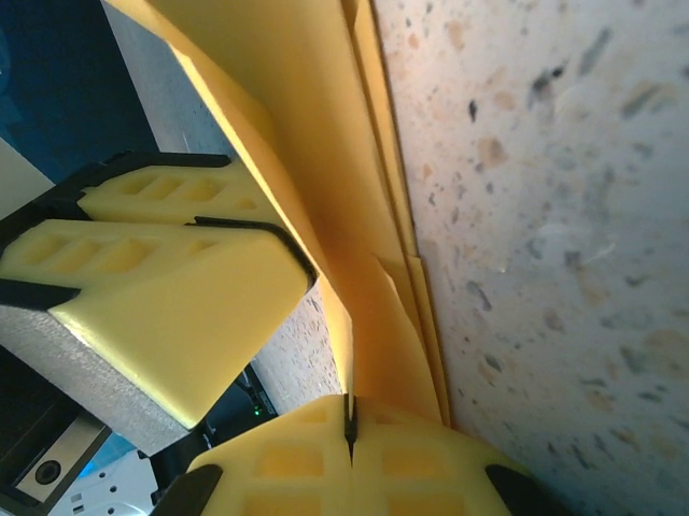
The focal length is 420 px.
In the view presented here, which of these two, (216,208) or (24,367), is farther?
(24,367)

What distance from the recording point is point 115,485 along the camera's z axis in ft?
1.306

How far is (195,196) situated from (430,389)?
0.065m

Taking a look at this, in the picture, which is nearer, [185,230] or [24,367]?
[185,230]

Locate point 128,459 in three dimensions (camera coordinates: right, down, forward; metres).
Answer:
(-0.215, 0.195, 0.412)

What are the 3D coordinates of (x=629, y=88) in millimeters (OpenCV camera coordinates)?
(21, -13, 30)

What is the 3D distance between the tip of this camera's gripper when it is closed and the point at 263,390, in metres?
0.461

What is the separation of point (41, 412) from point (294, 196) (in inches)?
3.71

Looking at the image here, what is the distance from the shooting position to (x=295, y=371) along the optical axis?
229 mm

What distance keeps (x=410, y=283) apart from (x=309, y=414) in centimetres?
3.3

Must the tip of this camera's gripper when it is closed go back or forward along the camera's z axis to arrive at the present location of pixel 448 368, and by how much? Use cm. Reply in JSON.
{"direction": "back", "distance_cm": 2.2}

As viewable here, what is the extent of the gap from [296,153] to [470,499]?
0.058 metres

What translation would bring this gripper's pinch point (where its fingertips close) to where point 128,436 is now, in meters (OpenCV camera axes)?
(-0.053, 0.007, 0.006)

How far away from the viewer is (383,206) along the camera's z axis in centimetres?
6.4

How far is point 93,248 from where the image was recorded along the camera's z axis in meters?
0.083

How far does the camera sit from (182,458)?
1.441 ft

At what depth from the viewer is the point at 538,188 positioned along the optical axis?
41 mm

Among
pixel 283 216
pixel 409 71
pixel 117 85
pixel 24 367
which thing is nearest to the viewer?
pixel 409 71

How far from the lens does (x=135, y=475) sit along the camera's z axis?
1.341 ft

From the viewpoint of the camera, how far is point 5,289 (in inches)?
2.98

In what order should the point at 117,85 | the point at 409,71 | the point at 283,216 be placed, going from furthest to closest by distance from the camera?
the point at 117,85 > the point at 283,216 > the point at 409,71

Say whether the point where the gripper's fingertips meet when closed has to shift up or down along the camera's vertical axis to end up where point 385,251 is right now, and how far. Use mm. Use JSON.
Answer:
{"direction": "up", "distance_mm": 36}

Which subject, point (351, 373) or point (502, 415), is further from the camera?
point (351, 373)

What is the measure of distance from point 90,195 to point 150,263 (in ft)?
0.148

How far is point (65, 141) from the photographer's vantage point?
58.3 cm

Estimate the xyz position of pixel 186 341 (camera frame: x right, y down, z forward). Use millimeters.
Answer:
(-29, 14, 75)

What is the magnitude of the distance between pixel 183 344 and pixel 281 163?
0.120 feet
